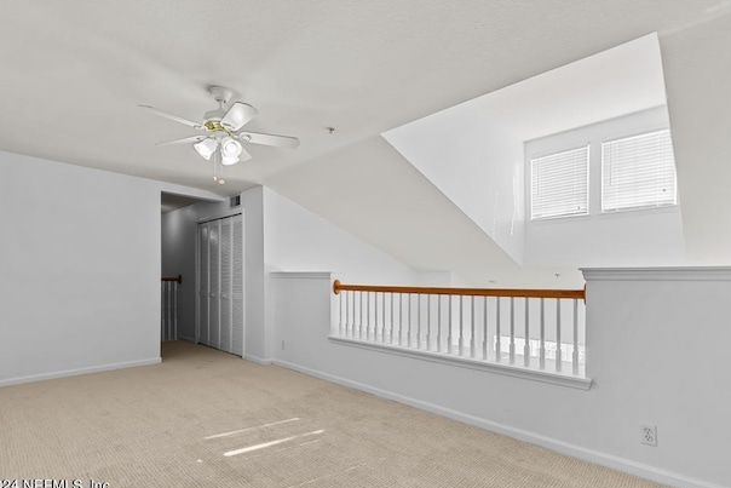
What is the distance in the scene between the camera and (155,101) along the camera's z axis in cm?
286

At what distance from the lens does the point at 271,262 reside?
517 centimetres

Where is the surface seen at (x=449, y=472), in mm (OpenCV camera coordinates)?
(482, 1315, 2351)

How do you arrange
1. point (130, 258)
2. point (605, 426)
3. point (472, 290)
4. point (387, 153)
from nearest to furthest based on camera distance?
point (605, 426) < point (472, 290) < point (387, 153) < point (130, 258)

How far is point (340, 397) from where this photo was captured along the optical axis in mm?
3734

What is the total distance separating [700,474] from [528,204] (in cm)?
349

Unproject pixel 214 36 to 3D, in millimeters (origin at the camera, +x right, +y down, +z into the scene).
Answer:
(-781, -1070, 2127)

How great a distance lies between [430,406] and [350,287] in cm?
145

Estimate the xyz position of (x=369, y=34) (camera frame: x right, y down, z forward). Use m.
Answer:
(0.02, -1.08, 2.13)

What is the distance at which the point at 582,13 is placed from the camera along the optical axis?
1.96m

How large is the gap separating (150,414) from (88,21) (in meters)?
2.80

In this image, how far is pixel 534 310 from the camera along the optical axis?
237 inches

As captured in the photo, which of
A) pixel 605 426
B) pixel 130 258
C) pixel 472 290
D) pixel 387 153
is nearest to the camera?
pixel 605 426

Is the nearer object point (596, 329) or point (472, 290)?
point (596, 329)

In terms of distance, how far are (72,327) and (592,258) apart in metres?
5.83

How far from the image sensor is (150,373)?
458 centimetres

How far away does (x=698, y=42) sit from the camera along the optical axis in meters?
2.15

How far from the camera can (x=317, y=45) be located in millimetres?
2227

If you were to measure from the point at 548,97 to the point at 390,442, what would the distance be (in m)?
3.47

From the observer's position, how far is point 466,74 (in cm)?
257

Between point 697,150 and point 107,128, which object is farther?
point 107,128

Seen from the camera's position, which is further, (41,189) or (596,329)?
(41,189)

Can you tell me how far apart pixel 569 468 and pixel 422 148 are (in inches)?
109
